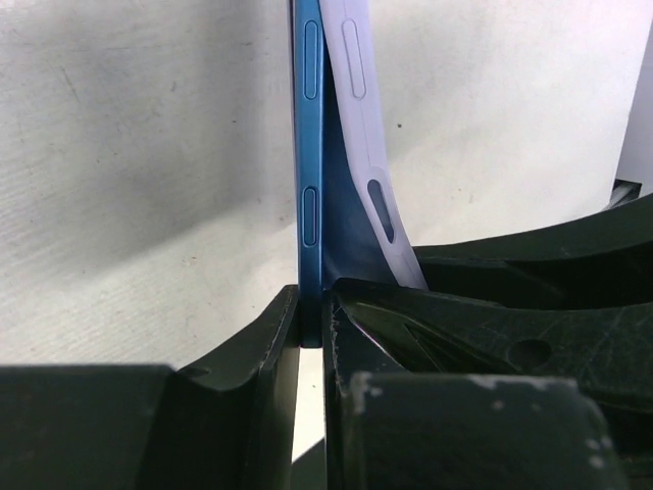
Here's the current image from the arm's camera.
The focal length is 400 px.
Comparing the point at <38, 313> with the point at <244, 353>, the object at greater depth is the point at <38, 313>.
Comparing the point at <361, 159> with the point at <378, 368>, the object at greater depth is the point at <361, 159>.
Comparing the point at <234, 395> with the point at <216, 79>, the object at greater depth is the point at <216, 79>.
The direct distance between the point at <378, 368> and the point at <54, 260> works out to 0.143 m.
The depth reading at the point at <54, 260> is 0.157 m.
